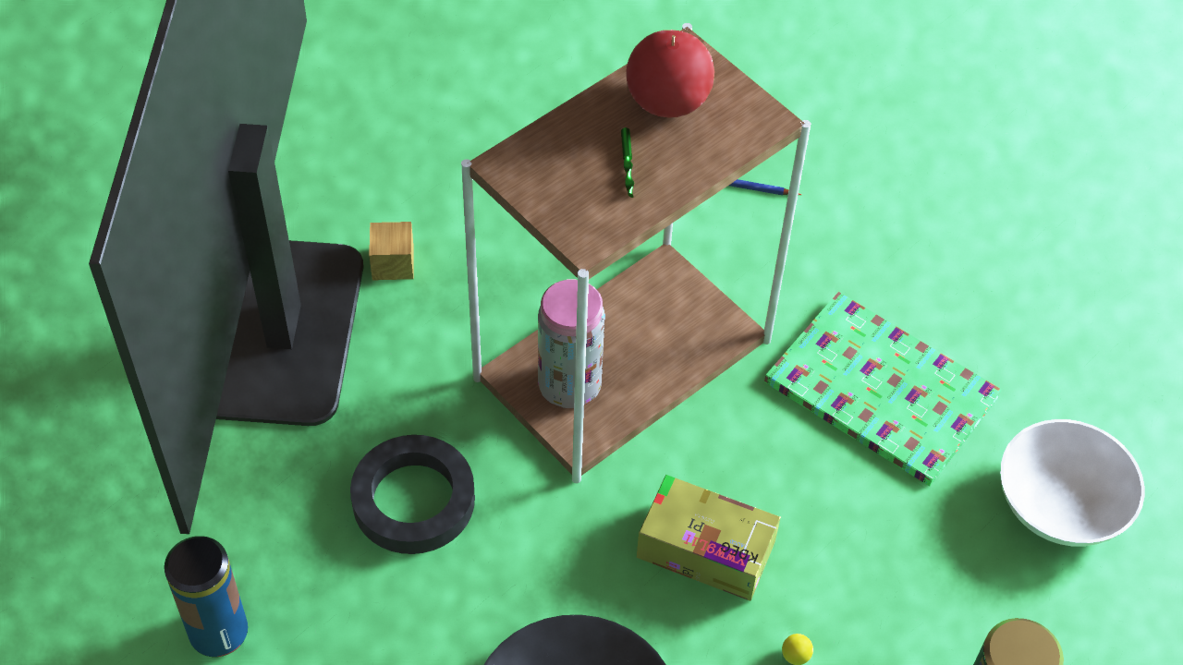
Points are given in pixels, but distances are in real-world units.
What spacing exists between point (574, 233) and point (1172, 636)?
0.67 metres

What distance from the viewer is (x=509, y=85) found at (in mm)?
1997

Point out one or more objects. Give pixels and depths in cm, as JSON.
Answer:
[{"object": "jar", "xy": [563, 344], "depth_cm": 164.1}, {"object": "block", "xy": [391, 250], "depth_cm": 180.6}]

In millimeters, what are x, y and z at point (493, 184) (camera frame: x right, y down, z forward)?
(-81, -124, 1490)

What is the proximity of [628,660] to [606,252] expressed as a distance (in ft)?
1.25

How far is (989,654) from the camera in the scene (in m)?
1.48

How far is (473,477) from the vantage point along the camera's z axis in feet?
5.59

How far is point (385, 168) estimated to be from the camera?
1.92 meters

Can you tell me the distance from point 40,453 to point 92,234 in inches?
10.51

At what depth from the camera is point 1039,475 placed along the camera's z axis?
171.5 cm

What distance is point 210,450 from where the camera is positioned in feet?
5.62

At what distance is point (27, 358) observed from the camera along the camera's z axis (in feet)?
5.81

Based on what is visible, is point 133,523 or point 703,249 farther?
point 703,249

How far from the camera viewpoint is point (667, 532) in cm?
161.9

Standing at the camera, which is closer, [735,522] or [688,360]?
[735,522]

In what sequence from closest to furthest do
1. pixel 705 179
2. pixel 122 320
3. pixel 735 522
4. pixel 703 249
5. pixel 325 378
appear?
pixel 122 320, pixel 705 179, pixel 735 522, pixel 325 378, pixel 703 249

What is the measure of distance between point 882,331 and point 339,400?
1.791 ft

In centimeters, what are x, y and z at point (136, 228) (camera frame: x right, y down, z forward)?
(-32.8, -7.5, 128.6)
